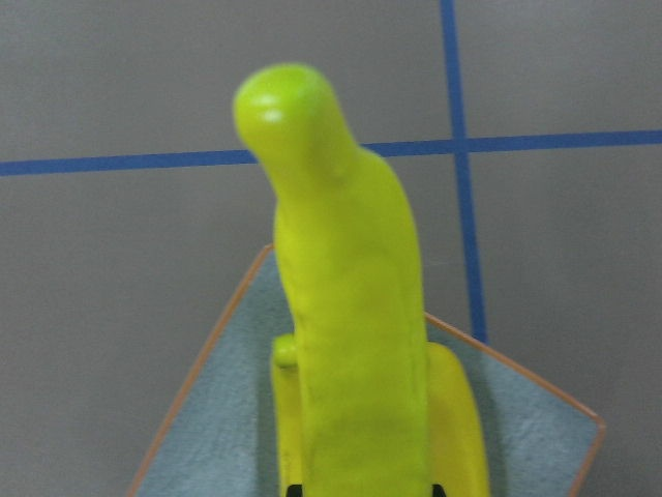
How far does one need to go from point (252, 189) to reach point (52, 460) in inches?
8.66

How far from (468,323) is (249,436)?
5.65 inches

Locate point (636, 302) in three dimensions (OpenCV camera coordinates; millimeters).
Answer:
(182, 31, 285)

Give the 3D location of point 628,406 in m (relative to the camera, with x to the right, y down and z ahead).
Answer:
(0.176, 0.092, 0.282)

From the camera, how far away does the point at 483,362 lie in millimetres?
237

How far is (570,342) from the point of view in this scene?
288mm

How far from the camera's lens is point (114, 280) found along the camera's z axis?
313 mm

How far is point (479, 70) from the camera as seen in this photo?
0.976 ft

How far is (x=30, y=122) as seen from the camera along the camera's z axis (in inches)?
12.61

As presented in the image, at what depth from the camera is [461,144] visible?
0.30 meters

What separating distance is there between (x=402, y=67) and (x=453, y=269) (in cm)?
13.0

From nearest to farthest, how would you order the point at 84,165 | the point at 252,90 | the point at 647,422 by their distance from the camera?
the point at 252,90 → the point at 647,422 → the point at 84,165

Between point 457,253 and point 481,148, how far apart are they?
0.217 feet

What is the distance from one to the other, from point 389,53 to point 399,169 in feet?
0.24

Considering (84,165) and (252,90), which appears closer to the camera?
(252,90)

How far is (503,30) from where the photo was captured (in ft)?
0.97

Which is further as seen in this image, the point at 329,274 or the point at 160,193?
the point at 160,193

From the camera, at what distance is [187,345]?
0.31m

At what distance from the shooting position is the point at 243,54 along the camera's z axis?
1.015 feet

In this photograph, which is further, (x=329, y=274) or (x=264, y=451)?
(x=264, y=451)

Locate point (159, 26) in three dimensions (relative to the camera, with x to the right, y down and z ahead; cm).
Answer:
(-11.2, -14.7, 31.5)

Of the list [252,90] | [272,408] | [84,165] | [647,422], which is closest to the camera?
[252,90]

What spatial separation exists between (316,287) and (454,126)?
19.5 centimetres
